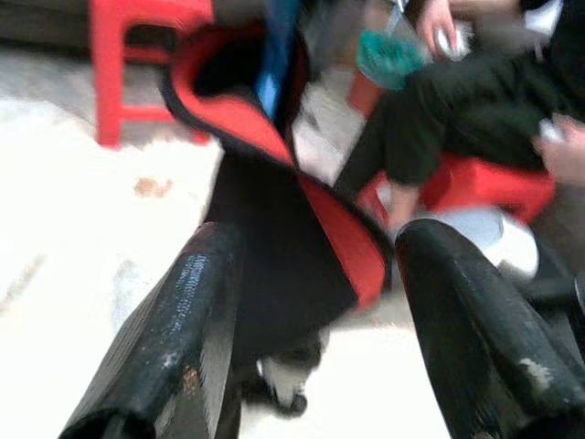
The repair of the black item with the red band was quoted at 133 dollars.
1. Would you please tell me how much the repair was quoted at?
The repair was quoted at 133 dollars.
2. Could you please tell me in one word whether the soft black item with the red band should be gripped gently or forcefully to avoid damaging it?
Gently
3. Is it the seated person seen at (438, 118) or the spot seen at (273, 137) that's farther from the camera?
seated person
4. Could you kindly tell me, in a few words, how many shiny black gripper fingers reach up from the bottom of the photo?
Two gripper fingers
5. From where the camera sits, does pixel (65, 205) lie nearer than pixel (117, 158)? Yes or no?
Yes.
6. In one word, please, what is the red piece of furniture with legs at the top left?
Stool
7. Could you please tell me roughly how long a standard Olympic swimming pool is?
A standard Olympic swimming pool is 50 metres long.
